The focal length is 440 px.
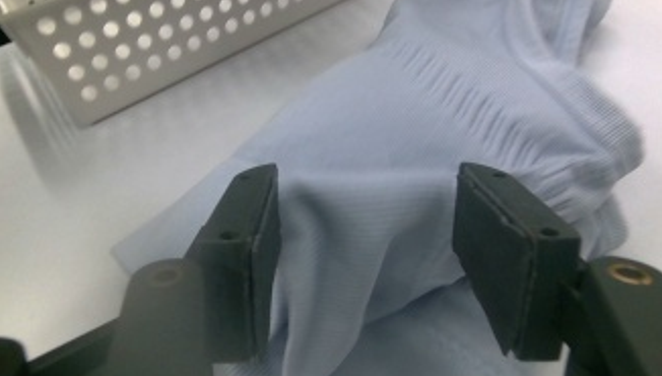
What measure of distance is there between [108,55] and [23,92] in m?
0.117

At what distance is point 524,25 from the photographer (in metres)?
0.201

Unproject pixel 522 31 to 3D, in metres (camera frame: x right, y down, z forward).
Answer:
(0.088, -0.072, 0.199)

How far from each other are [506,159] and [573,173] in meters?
0.022

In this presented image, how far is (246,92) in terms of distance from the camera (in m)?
0.291

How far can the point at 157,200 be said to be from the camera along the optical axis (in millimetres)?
237

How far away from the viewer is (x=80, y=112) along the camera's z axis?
10.92 inches

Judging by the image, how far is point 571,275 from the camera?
0.073m

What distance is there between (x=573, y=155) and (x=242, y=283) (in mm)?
134

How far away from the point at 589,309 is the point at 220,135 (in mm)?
231

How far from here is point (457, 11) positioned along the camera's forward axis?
220 millimetres

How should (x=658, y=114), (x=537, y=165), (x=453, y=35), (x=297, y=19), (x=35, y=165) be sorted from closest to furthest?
(x=537, y=165) → (x=453, y=35) → (x=658, y=114) → (x=35, y=165) → (x=297, y=19)

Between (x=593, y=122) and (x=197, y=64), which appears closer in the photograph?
(x=593, y=122)

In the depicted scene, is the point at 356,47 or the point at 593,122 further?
the point at 356,47

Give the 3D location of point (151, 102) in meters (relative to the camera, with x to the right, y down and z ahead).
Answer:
(-0.123, -0.058, 0.297)

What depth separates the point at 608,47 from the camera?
27.0cm

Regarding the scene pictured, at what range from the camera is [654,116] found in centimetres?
22.7

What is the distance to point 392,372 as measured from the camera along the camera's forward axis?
6.46 inches

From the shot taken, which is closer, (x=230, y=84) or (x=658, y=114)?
(x=658, y=114)

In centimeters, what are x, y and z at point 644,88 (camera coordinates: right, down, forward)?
(17.4, -5.5, 24.2)

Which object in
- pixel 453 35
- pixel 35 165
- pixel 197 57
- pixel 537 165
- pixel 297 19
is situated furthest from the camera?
pixel 297 19

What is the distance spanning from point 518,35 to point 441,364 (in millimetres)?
145

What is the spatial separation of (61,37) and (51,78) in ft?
0.085
